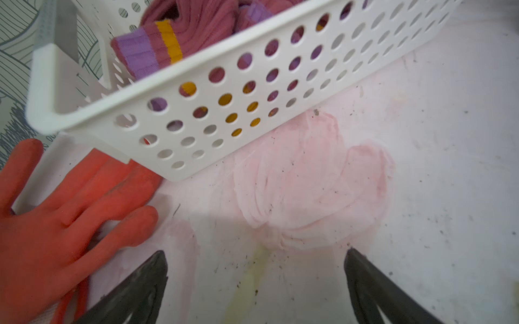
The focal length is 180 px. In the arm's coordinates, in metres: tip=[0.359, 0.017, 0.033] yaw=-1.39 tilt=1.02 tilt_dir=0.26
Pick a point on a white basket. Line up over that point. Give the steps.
White basket: at (365, 41)
Going straight down, the gripper lands at: (259, 262)
Error right in the picture ≈ 0.076 m
Error up in the picture ≈ 0.115 m
Picture right, in the arm's axes = (cos(yaw), sin(yaw)) = (cos(-1.39), sin(-1.39)) = (0.180, -0.984)
Picture up, in the arm's axes = (-sin(yaw), cos(yaw)) = (0.984, 0.180)
Move = error right × picture right + error up × picture up = 0.076 × (0.180, -0.984) + 0.115 × (0.984, 0.180) = (0.127, -0.054) m
Target = tip + move = (0.359, 0.017) + (0.127, -0.054) = (0.486, -0.037) m
Distance to move = √(0.127² + (-0.054)²) = 0.138 m
Lined up before moving (within 0.02 m)? 0.138 ≥ 0.02, so no
